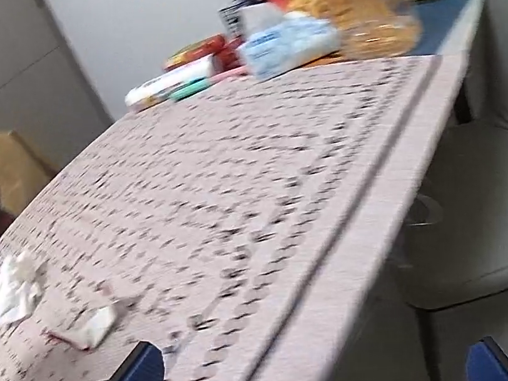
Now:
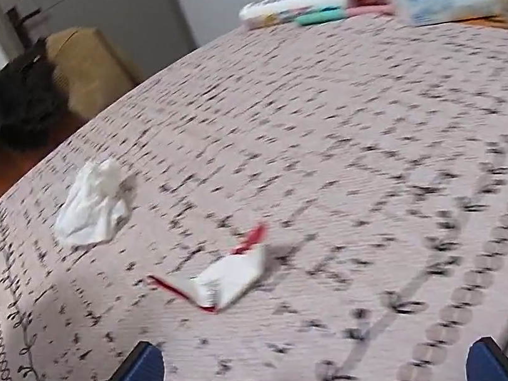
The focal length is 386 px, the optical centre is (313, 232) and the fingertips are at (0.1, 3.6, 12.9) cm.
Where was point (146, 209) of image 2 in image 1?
[53, 287]
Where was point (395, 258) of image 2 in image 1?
[200, 290]
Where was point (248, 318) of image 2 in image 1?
[110, 351]
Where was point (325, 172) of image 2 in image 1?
[165, 234]
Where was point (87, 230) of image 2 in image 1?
[13, 310]
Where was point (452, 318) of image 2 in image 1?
[233, 327]
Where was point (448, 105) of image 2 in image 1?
[267, 152]
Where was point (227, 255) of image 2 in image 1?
[99, 310]
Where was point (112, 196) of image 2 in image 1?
[29, 281]
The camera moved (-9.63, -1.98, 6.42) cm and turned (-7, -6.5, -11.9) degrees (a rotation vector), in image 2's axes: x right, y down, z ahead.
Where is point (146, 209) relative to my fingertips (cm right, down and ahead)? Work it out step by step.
Match in image 1: (53, 287)
Lens distortion: too large to triangulate
Estimated depth ≈ 30.1 cm
Right of the camera ≈ -14.0 cm
Down from the camera ≈ -1.9 cm
Offset = (right, down, depth) - fingertips = (-14.0, -1.9, 30.1) - (0.1, 3.6, 12.9) = (-14.1, -5.5, 17.2) cm
Is that point where the fingertips would close? no
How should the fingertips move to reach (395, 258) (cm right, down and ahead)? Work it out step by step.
Match in image 1: (200, 290)
Lens distortion: small
With the camera's turn undone = (200, 290) rotated by (7, 6.5, 11.9) degrees = (242, 223)
Disparity in x = 242 - 395 = -153 px
Pixels from centre = 242 - 313 = -71 px
Depth = (focal length · move right - pixels from centre · move ahead) / disparity = (386 · (-9.63) - (-71) · 6.42) / (-153) = (-3717.18 - (-455.82)) / (-153) = -3261.36 / (-153) = 21.3 cm
Right of the camera = (x - centre x) · depth / focal length = (395 - 313) · 21.3 / 386 = 4.5 cm
Down from the camera = (y - centre y) · depth / focal length = (258 - 232) · 21.3 / 386 = 1.4 cm
Offset = (right, down, depth) - fingertips = (4.5, 1.4, 21.3) - (0.1, 3.6, 12.9) = (4.4, -2.2, 8.4) cm
Is that point where the fingertips would close? no
